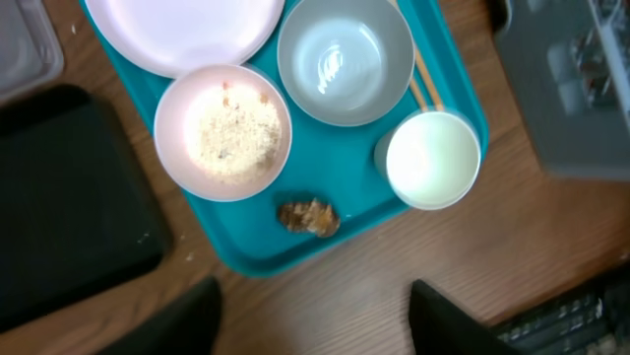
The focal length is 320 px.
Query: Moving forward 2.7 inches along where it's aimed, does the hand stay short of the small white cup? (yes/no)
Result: yes
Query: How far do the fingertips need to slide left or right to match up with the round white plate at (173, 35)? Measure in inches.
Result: 5.4 inches left
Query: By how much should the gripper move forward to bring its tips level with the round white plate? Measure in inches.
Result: approx. 10.4 inches
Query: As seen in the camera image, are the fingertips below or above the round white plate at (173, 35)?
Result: below
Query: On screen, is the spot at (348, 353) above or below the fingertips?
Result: below
